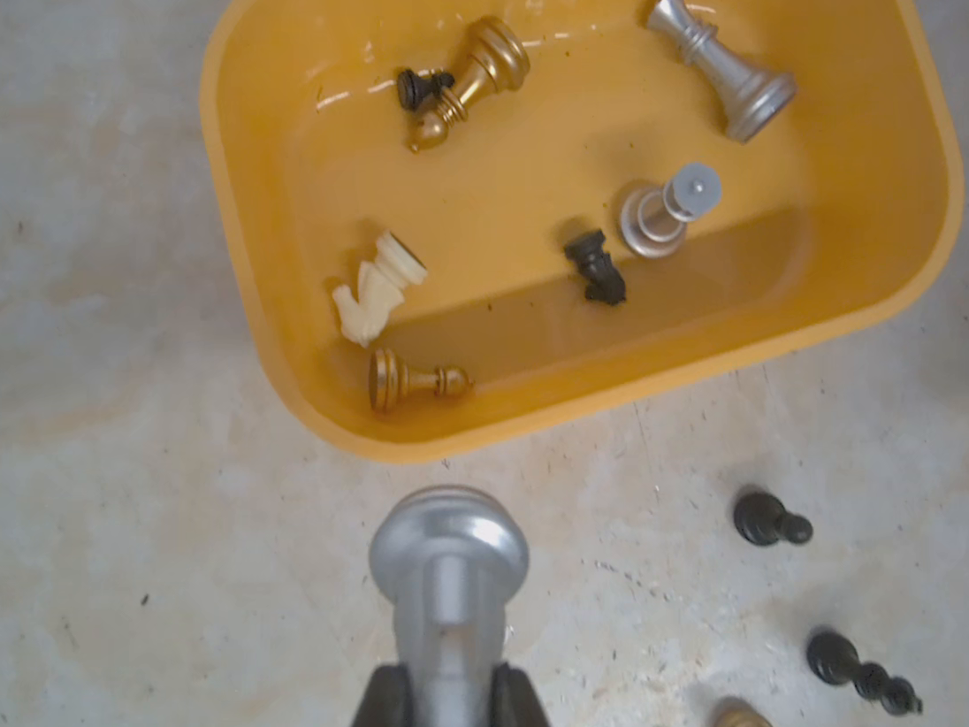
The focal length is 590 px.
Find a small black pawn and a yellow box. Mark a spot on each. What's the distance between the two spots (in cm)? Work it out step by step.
Small black pawn: at (768, 524), depth: about 23.9 cm
Yellow box: at (821, 244), depth: about 24.9 cm
Offset across the image: about 11.1 cm
Depth offset = 24.9 - 23.9 = 1.0 cm
Distance = sqrt(offset across the image^2 + depth offset^2) = sqrt(11.1^2 + 1.0^2) = 11.1 cm
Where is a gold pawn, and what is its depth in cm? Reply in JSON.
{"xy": [397, 380], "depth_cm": 23.4}
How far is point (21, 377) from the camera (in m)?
0.24
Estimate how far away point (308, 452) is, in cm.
24.6
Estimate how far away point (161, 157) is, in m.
0.25
